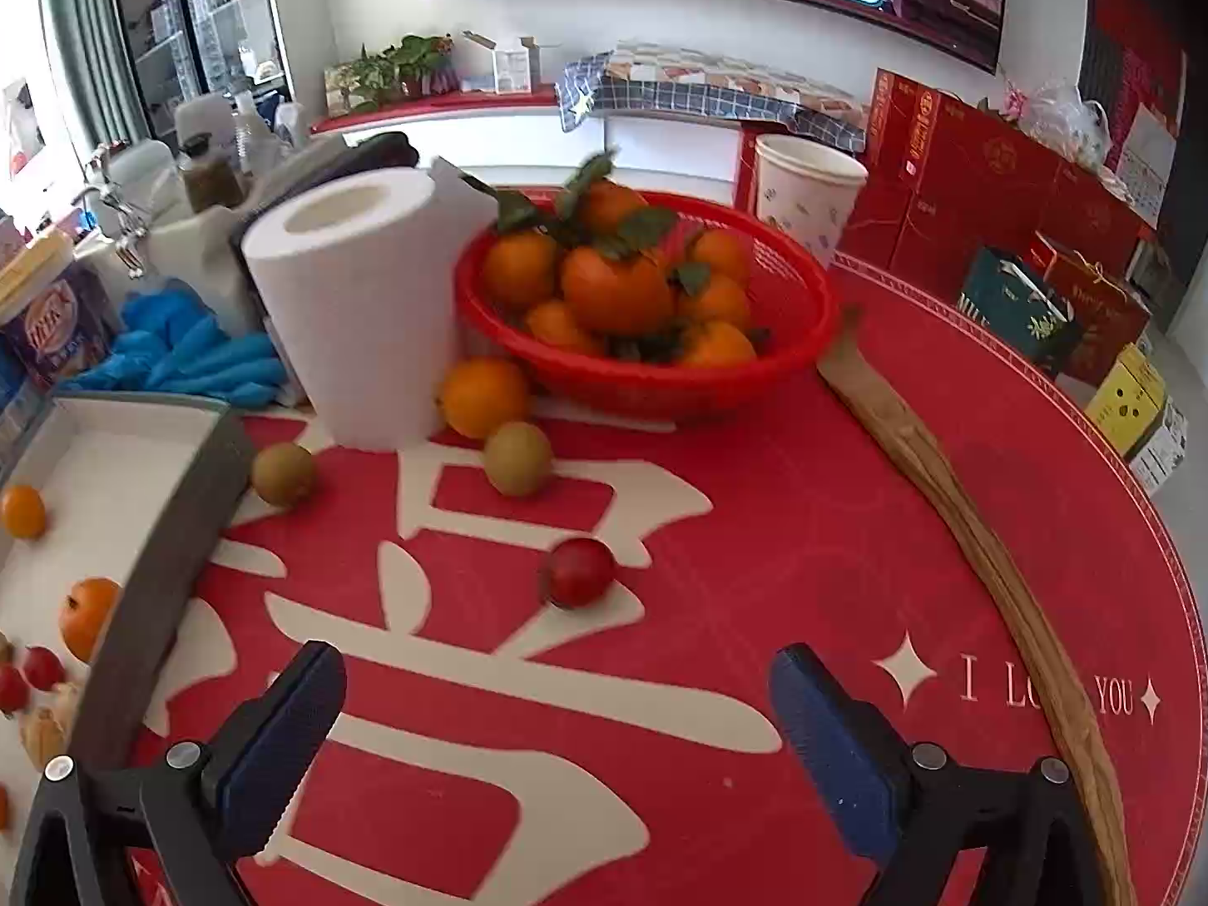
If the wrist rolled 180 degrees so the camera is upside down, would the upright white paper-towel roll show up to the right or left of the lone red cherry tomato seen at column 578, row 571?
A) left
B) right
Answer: B) right
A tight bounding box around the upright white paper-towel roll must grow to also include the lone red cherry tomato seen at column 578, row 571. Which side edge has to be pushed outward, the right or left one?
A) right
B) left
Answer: A) right
